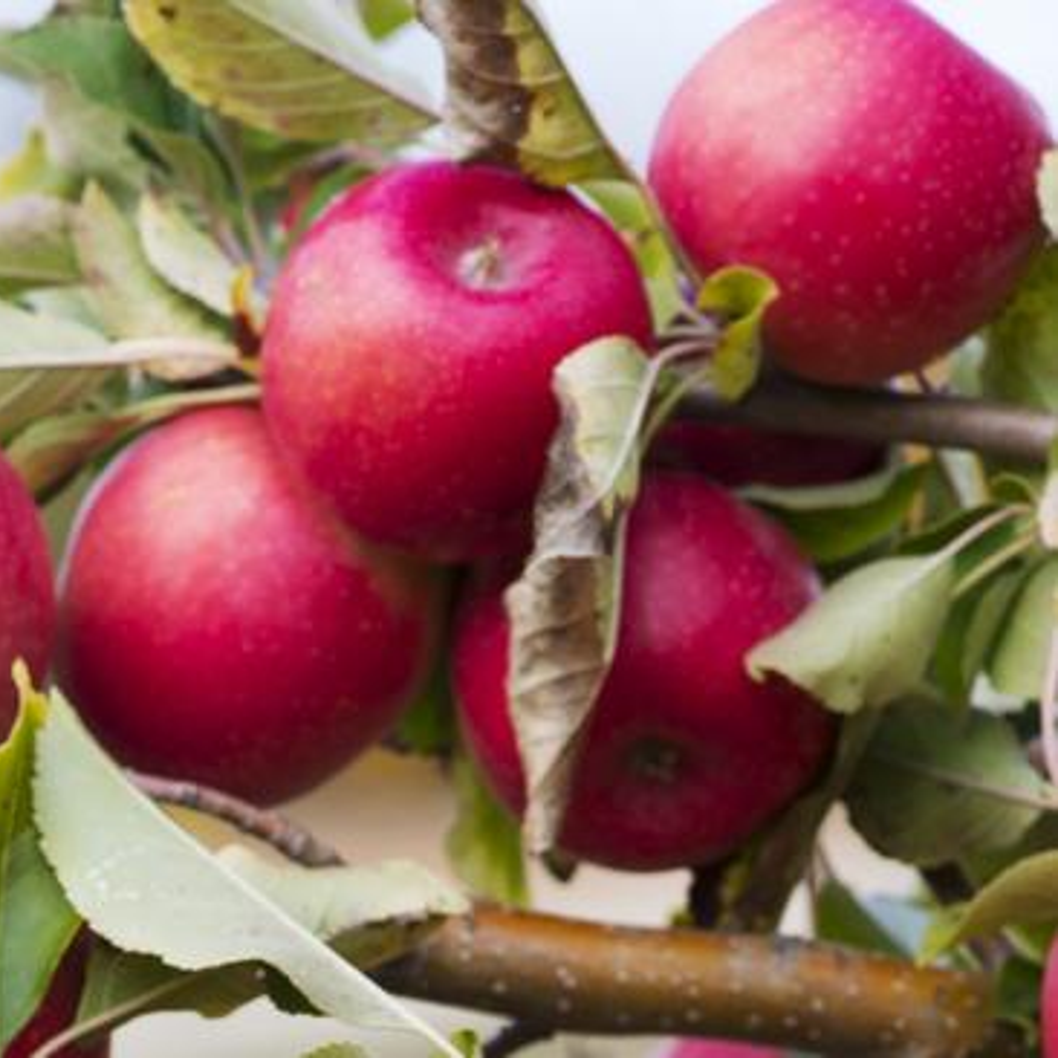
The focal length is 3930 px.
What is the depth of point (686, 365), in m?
0.73
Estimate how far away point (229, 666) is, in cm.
76.4
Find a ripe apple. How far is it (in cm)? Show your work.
Location: (437, 348)
Endpoints: (351, 524), (521, 177)
Apparent span = √((521 − 351)² + (524 − 177)²) = 386 px
Real span ≈ 7.1 cm
Depth = focal length × real span ÷ apparent span = 3930 × 7.1 ÷ 386 = 72.3 cm
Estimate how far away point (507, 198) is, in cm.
72.6
